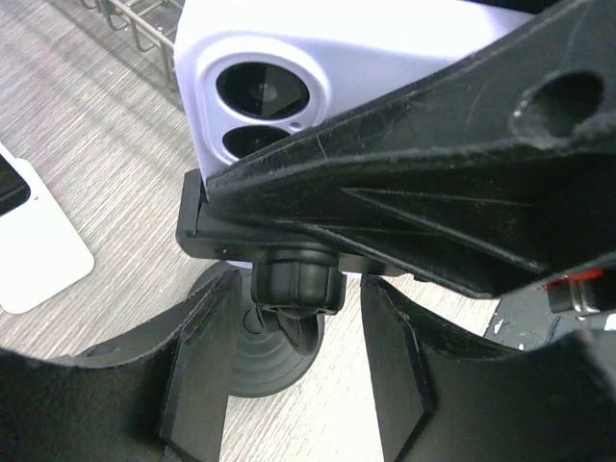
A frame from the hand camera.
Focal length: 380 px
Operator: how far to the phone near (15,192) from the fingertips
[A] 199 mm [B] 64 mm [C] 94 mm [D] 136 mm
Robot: [A] 199 mm
